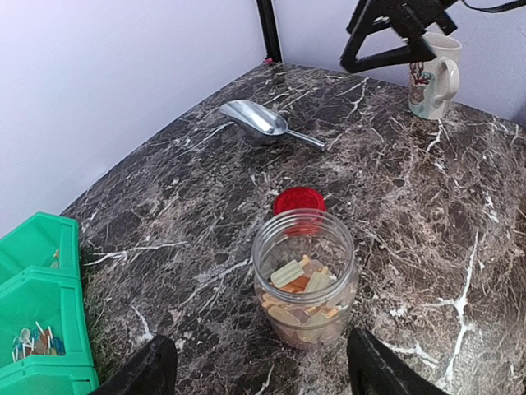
(1) If this image is rotated 90 degrees counterclockwise, would the red lid end up below or above the gripper?
Solution: Above
(2) With the picture turned half a revolution, where would the red lid lie relative to the gripper, right or left?
Solution: Left
